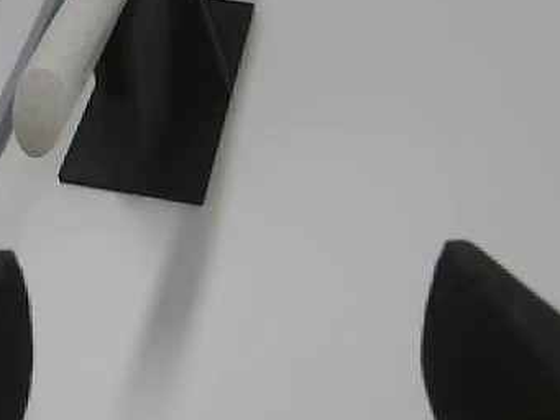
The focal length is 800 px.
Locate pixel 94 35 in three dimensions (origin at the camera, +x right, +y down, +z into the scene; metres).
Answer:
(-0.067, -0.063, 0.284)

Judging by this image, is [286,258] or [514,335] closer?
[514,335]

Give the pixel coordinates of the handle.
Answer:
[78,27]

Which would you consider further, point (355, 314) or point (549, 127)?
point (549, 127)

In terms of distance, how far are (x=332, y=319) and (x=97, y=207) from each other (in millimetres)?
132

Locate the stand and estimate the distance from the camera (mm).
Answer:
[165, 94], 412 mm

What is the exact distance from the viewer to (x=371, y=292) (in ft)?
1.30

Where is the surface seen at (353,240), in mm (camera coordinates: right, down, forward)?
(37, 15, 411)

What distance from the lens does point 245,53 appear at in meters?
0.48

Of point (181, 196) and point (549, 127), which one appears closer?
point (181, 196)

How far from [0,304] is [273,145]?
13.41 inches

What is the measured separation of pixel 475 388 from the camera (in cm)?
10.6

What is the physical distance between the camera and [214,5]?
1.626 ft

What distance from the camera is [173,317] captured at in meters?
0.38

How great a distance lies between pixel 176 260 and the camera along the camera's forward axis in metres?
0.40

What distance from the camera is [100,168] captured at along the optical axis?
42.1 cm

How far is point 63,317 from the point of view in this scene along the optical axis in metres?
0.38

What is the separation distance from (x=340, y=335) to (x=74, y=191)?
0.508ft

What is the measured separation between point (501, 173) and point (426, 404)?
140mm
